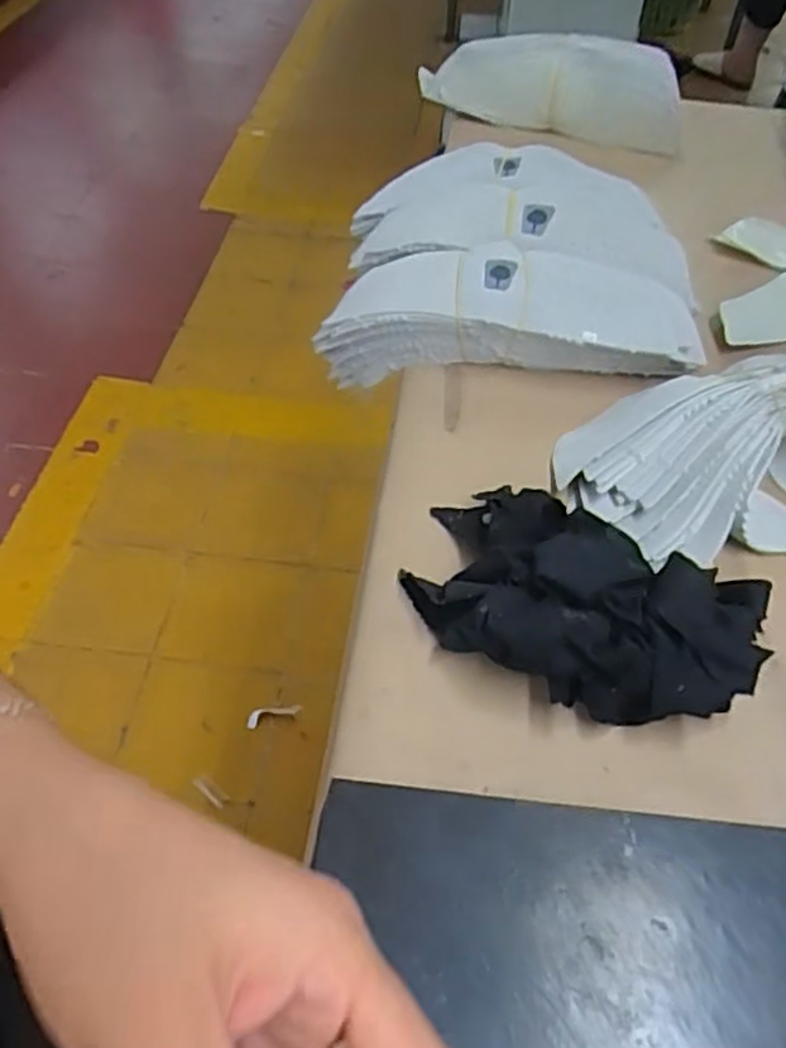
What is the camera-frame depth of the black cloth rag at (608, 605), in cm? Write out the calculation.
Opposite edges: (429, 513), (773, 654)
Real span across the view ~ 15.6 cm
Span in the image = sqrt((773 - 429)**2 + (654 - 513)**2) = 372 px
Focal length ~ 800 px
Depth = focal length * real span / span in the image = 800 * 15.6 / 372 = 33.5 cm
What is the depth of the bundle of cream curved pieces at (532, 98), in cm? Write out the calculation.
Opposite edges: (418, 69), (679, 113)
Real span across the view ~ 21.6 cm
Span in the image = sqrt((679 - 418)**2 + (113 - 69)**2) = 265 px
Depth = focal length * real span / span in the image = 800 * 21.6 / 265 = 65.2 cm
